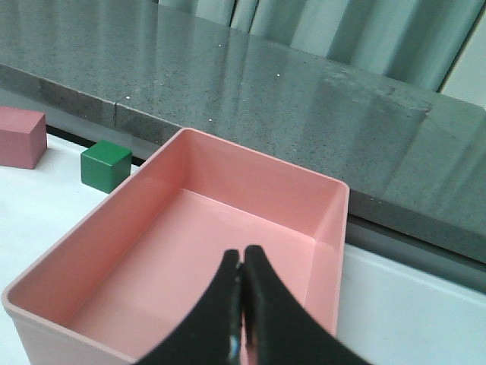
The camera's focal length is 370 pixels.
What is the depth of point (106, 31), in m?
0.791
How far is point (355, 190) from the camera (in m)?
0.502
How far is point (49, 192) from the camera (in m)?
0.504
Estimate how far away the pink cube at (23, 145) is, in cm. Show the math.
Real size ~ 8.3 cm
Opposite edges: (23, 109), (23, 167)
Size in pixels = 167 - 109 = 58 px
Depth = focal length * real size / size in pixels = 370 * 8.3 / 58 = 52.9 cm
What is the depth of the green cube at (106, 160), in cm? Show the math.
Real size ~ 6.7 cm
Opposite edges: (96, 189), (112, 144)
Size in pixels = sqrt((112 - 96)**2 + (189 - 144)**2) = 48 px
Depth = focal length * real size / size in pixels = 370 * 6.7 / 48 = 51.6 cm
